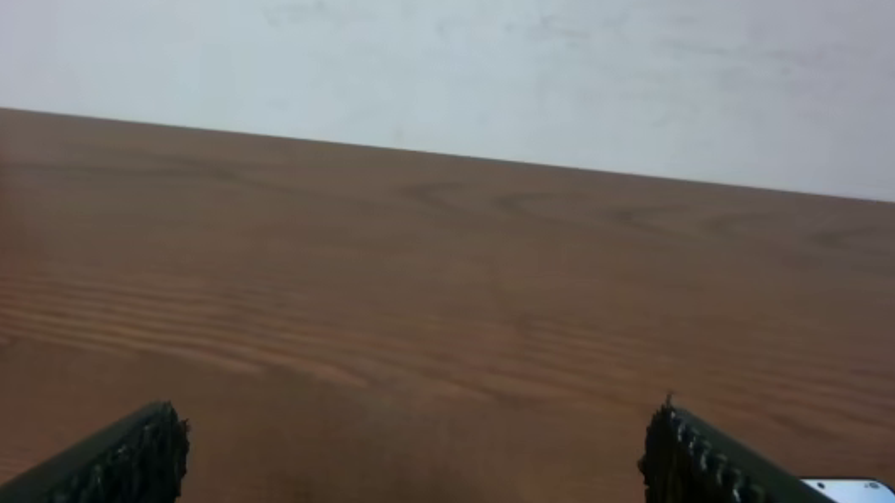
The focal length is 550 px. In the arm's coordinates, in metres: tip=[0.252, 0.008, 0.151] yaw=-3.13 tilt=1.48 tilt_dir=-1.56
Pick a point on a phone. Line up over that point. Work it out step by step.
Phone: pixel (868, 498)
Going straight down, the gripper lands: below the image
Error right in the image ≈ 0.244 m
Error up in the image ≈ 0.107 m
Image right, in the arm's axes = (cos(yaw), sin(yaw)) = (cos(-3.13), sin(-3.13)) = (-1.000, -0.012)
Image up, in the arm's axes = (-sin(yaw), cos(yaw)) = (0.012, -1.000)
Move = error right × image right + error up × image up = 0.244 × (-1.000, -0.012) + 0.107 × (0.012, -1.000) = (-0.243, -0.110) m
Target = tip + move = (0.252, 0.008) + (-0.243, -0.110) = (0.009, -0.102) m
Length of the move = √((-0.243)² + (-0.110)²) = 0.267 m
Already lined up (within 0.02 m)? 0.267 ≥ 0.02, so no
